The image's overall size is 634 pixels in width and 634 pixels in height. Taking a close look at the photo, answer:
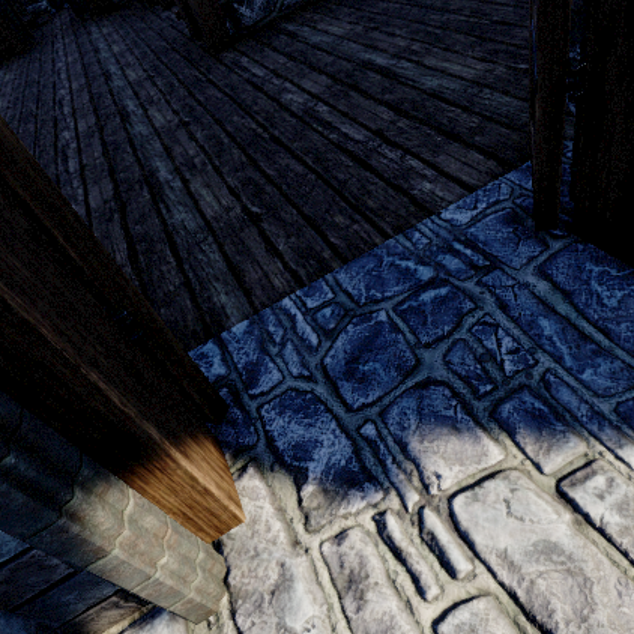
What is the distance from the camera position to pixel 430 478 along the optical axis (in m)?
1.53

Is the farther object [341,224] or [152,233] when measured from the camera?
[152,233]

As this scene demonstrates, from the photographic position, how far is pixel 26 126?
590 centimetres

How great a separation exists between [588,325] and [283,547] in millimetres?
1289

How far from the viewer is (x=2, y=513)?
2.86 feet

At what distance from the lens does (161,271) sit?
2792 mm

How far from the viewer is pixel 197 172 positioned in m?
3.54

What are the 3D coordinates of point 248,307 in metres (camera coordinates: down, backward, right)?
(-0.05, -2.35, -0.34)

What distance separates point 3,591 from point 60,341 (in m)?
0.73

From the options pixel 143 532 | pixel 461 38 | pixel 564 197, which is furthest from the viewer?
pixel 461 38

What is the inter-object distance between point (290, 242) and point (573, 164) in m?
1.37

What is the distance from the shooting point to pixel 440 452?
1579 mm

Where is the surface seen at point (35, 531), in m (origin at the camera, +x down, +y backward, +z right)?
(0.41, -0.93, -0.55)

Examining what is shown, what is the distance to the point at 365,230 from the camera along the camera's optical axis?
248 centimetres

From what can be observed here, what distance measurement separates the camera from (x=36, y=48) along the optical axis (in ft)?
32.6

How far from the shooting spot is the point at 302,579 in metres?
1.45

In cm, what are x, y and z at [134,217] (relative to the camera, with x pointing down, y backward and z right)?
(-71, -336, -129)

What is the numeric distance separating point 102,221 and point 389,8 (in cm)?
356

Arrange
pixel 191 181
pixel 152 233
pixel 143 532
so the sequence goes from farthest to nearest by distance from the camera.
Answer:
pixel 191 181 > pixel 152 233 > pixel 143 532

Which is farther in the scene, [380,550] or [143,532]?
[380,550]

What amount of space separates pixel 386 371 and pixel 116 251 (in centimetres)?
212

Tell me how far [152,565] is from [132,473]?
0.22 meters

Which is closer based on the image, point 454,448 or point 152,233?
point 454,448
